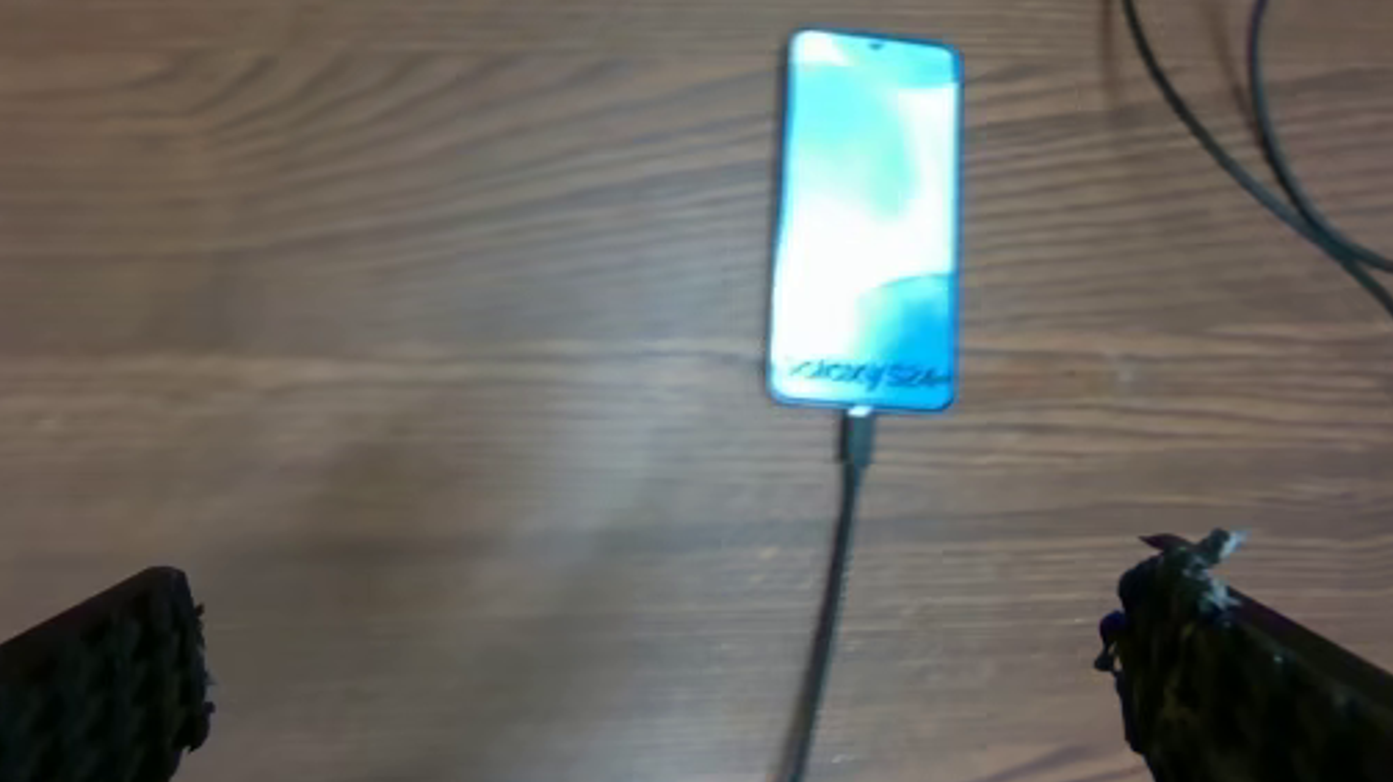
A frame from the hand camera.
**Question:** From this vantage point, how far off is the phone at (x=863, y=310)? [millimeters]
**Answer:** 360 mm

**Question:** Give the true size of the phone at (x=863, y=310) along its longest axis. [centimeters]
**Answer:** 15.6 cm

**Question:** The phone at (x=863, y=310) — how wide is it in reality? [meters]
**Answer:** 0.075 m

